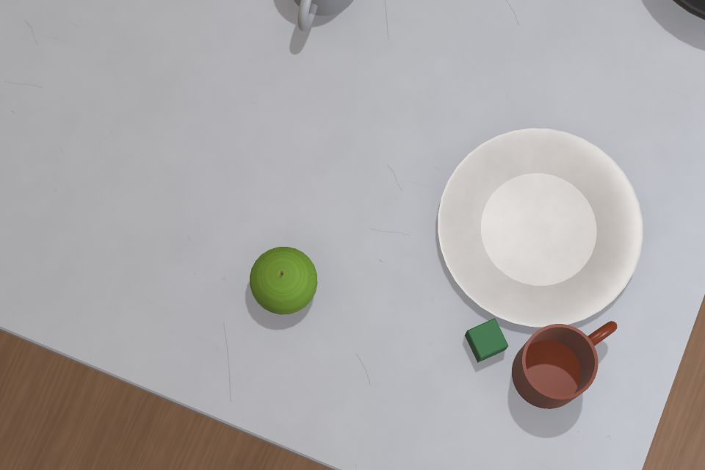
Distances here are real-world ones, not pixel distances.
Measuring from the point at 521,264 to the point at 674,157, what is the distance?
191 mm

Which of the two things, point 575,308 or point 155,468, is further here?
point 155,468

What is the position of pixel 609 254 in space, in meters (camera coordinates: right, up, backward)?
(0.248, -0.019, -1.297)

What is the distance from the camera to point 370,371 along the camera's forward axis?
127.9 cm

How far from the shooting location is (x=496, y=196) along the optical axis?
1.316m

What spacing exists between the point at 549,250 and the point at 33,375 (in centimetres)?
99.4

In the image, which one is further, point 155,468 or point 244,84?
point 155,468

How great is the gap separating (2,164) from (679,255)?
0.671m

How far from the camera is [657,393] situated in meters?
1.276

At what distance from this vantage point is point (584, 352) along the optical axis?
4.074 feet

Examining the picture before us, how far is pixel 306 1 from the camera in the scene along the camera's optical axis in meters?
1.284

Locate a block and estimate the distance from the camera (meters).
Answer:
(486, 340), 1.257 meters

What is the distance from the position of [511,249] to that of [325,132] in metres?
0.218

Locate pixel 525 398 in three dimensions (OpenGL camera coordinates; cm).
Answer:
(16.3, -15.4, -126.5)

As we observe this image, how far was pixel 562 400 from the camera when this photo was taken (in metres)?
1.205

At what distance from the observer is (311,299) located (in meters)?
1.262

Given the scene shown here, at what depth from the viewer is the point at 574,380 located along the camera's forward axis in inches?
50.16
